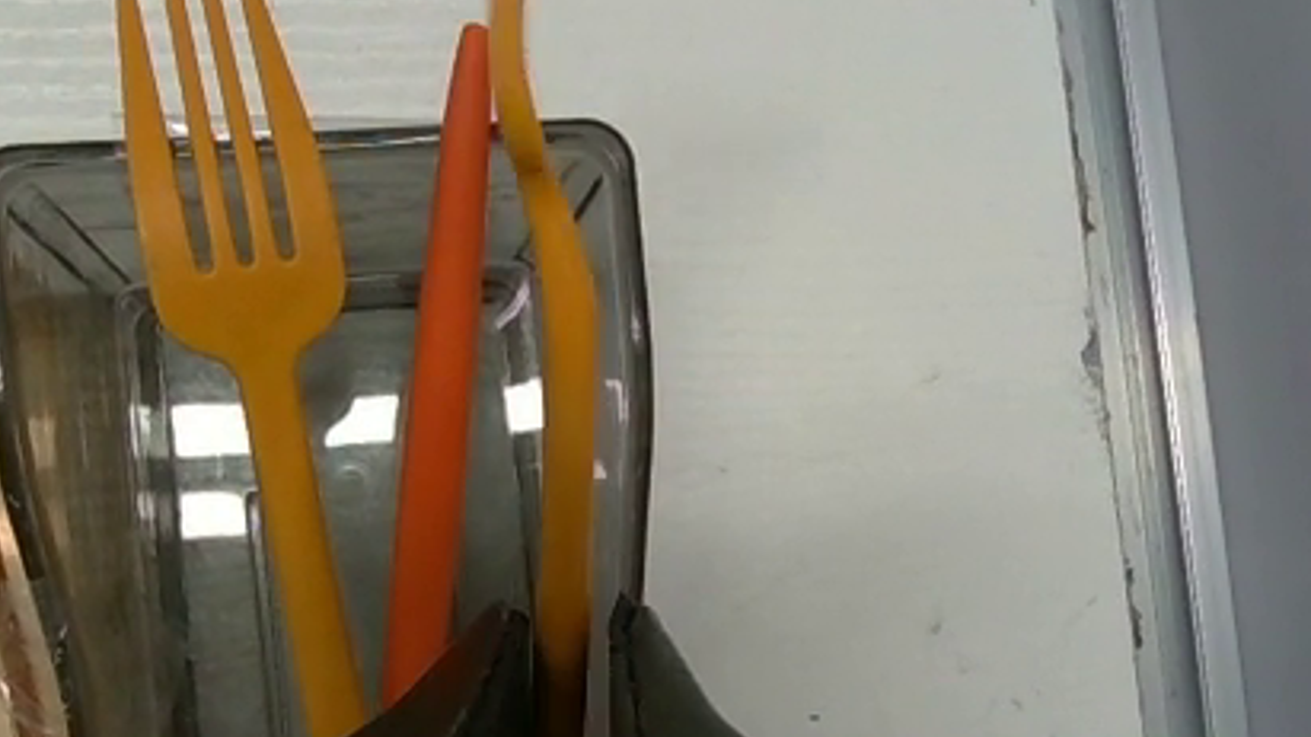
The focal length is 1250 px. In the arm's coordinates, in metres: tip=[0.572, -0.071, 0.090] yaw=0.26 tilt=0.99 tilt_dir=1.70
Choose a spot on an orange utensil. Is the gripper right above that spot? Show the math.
Orange utensil: at (451, 285)
Where the gripper would land: (566, 636)
Error right in the image ~ -0.014 m
Error up in the image ~ 0.044 m
Image right, in the arm's axes = (cos(yaw), sin(yaw)) = (cos(0.26), sin(0.26)) = (0.966, 0.257)
Image up, in the arm's axes = (-sin(yaw), cos(yaw)) = (-0.257, 0.966)
Move = error right * image right + error up * image up = -0.014 * (0.966, 0.257) + 0.044 * (-0.257, 0.966) = (-0.025, 0.039) m
Target = tip + move = (0.572, -0.071) + (-0.025, 0.039) = (0.547, -0.032) m
Distance to move = sqrt((-0.025)**2 + 0.039**2) = 0.046 m
Lined up (within 0.02 m)? 0.046 >= 0.02, so no
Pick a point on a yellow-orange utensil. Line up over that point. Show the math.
Yellow-orange utensil: at (253, 311)
Where the gripper would land: (566, 636)
Error right in the image ~ -0.038 m
Error up in the image ~ 0.039 m
Image right, in the arm's axes = (cos(yaw), sin(yaw)) = (cos(0.26), sin(0.26)) = (0.966, 0.257)
Image up, in the arm's axes = (-sin(yaw), cos(yaw)) = (-0.257, 0.966)
Move = error right * image right + error up * image up = -0.038 * (0.966, 0.257) + 0.039 * (-0.257, 0.966) = (-0.047, 0.028) m
Target = tip + move = (0.572, -0.071) + (-0.047, 0.028) = (0.525, -0.043) m
Distance to move = sqrt((-0.047)**2 + 0.028**2) = 0.055 m
Already lined up (within 0.02 m)? 0.055 >= 0.02, so no
